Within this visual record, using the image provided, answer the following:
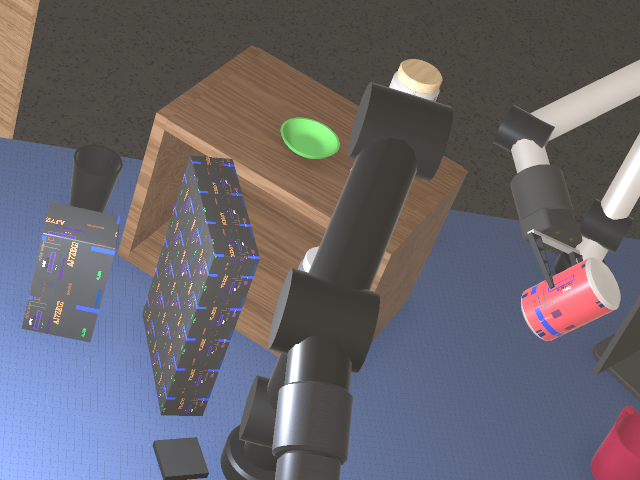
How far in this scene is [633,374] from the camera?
6.719 feet

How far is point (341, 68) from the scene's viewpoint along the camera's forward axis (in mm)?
3766

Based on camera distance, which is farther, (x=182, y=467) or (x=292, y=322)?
(x=182, y=467)

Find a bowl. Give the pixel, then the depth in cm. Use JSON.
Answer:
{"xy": [309, 138], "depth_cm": 182.0}

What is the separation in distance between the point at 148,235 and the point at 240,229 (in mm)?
368

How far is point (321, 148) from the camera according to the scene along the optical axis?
5.943ft

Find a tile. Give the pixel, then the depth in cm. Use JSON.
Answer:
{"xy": [180, 459], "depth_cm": 167.9}

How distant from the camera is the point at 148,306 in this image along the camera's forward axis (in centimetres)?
182.6

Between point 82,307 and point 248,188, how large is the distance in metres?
0.41

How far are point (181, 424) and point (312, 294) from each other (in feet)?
1.72

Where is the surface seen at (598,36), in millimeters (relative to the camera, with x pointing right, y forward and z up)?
(868, 4340, 634)

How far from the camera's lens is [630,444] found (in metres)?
1.91

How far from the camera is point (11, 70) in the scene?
281.9cm

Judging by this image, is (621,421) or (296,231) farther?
(296,231)

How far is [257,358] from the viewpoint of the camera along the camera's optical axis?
1858mm

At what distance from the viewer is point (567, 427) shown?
1.94 meters

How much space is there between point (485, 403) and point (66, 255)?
2.036ft

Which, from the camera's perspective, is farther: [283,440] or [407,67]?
[407,67]

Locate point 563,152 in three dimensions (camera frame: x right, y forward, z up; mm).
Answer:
(662, 3783, 238)
